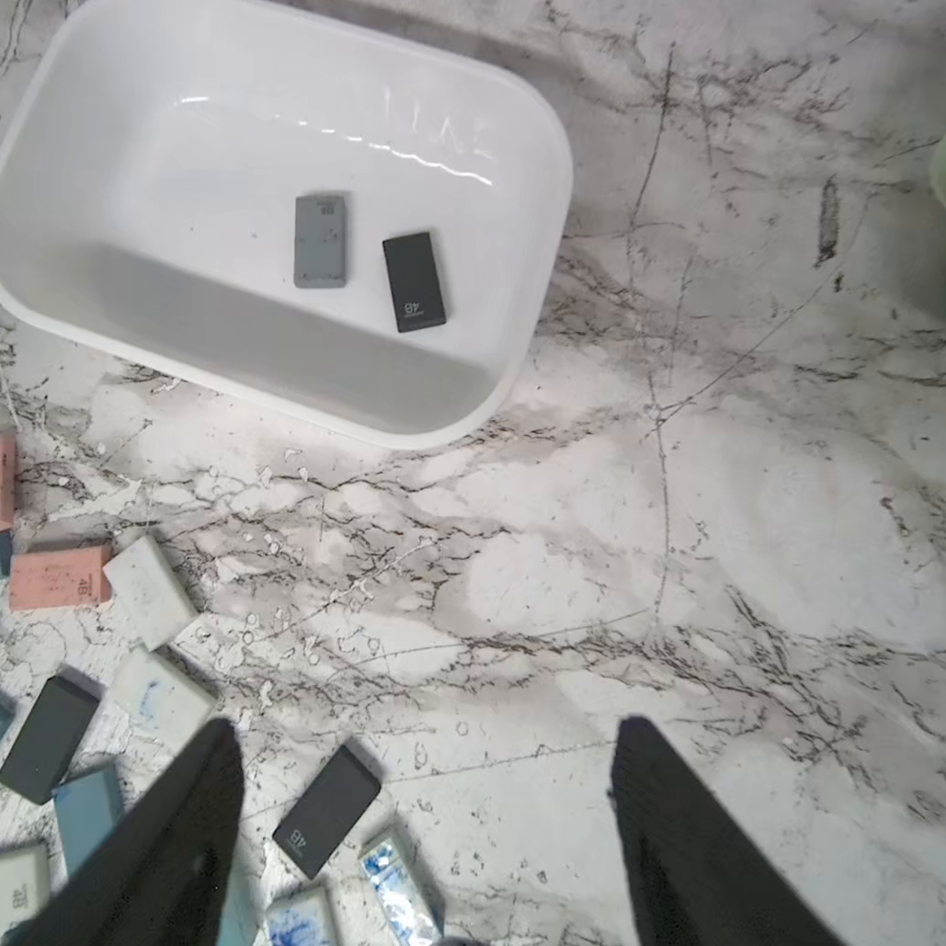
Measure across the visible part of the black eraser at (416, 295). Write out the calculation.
Physical size ~ 4.7 cm
Endpoints: (405, 234), (423, 329)
Size in pixels = sqrt((423 - 405)**2 + (329 - 234)**2) = 97 px
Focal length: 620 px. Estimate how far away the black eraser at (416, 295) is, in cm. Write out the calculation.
Distance = focal length * physical size / size in pixels = 620 * 4.7 / 97 = 30.0 cm
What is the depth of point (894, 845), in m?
0.27
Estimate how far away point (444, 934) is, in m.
0.27
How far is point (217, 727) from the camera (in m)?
0.09
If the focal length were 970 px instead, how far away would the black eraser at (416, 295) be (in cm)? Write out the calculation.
Distance = focal length * physical size / size in pixels = 970 * 4.7 / 97 = 47.0 cm
